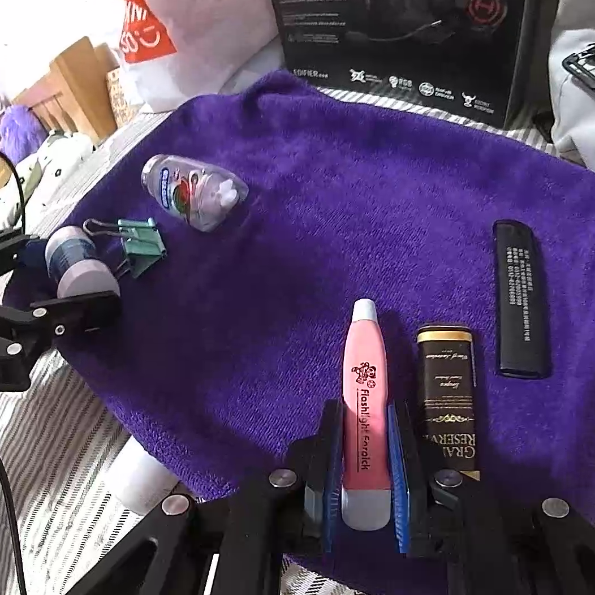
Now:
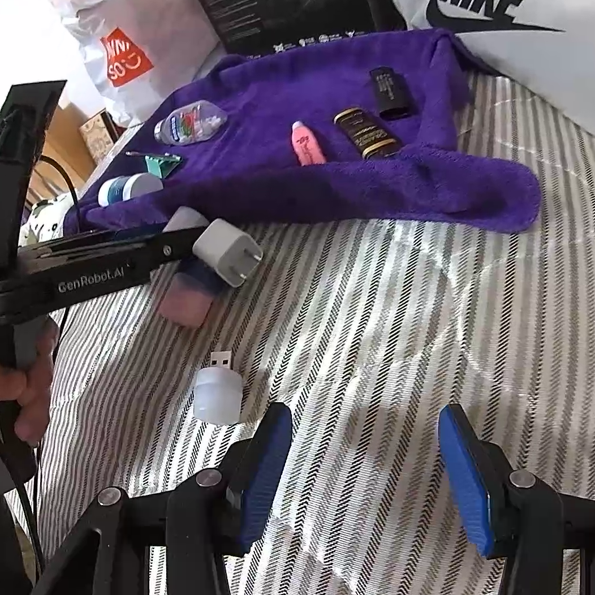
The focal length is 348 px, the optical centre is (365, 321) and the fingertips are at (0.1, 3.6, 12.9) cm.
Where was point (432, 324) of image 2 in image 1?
out of view
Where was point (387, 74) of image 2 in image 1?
[524, 253]
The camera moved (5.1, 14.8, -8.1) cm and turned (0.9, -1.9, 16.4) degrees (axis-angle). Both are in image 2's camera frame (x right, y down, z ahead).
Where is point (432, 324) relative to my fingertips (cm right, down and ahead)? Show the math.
In image 1: out of view, so can't triangulate
Depth by eye ≈ 15.0 cm
Right of the camera = (x − centre x) × depth / focal length = (432 − 365) × 15.0 / 348 = 2.9 cm
Down from the camera = (y − centre y) × depth / focal length = (324 − 321) × 15.0 / 348 = 0.1 cm
Offset = (right, down, depth) − fingertips = (2.9, 0.1, 15.0) − (0.1, 3.6, 12.9) = (2.8, -3.5, 2.1) cm
Would closing now pinch that exact spot? no
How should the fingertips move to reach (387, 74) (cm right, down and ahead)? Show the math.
In image 1: (524, 253)
Lens distortion: too large to triangulate
Depth by eye ≈ 23.0 cm
Right of the camera ≈ 1.8 cm
Down from the camera ≈ -20.0 cm
Offset = (right, down, depth) − fingertips = (1.8, -20.0, 23.0) − (0.1, 3.6, 12.9) = (1.7, -23.6, 10.1) cm
Would closing now pinch that exact spot? no
